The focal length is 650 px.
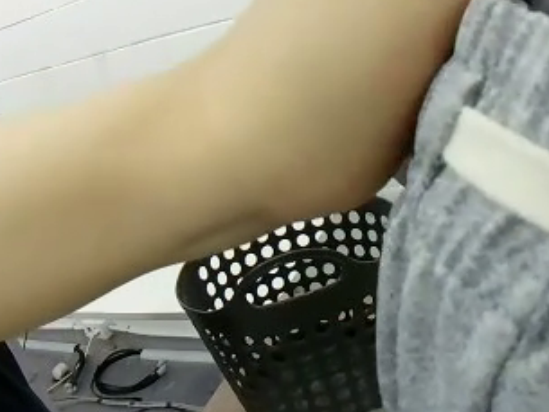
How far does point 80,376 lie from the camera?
2.336 m

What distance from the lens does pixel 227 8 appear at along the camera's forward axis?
1.760 meters

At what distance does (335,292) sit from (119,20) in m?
1.567

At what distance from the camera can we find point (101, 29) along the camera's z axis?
1.919 meters

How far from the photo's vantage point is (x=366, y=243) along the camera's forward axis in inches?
27.63

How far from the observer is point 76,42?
196.8 centimetres

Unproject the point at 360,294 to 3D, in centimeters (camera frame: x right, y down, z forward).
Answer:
(7.5, 7.8, 56.4)

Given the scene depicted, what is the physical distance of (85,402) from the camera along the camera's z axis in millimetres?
2199

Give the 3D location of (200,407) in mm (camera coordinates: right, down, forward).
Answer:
(-245, 648, 2028)

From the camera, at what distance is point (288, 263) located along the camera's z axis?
710 millimetres

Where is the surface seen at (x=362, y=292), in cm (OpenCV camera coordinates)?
(7.6, 7.6, 56.2)

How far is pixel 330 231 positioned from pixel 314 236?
0.018m

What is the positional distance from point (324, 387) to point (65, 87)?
172.5 centimetres

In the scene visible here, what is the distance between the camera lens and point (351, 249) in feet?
2.341

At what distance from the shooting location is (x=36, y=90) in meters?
2.097
